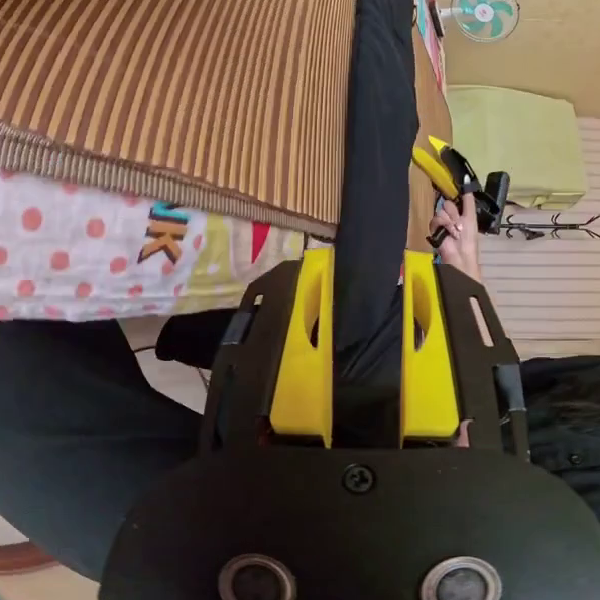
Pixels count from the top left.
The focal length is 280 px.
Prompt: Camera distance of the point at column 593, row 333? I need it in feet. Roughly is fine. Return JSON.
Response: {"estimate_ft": 6}

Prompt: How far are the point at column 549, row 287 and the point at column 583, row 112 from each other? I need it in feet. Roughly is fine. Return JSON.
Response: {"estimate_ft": 6}

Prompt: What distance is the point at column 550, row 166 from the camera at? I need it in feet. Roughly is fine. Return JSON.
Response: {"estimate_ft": 5}

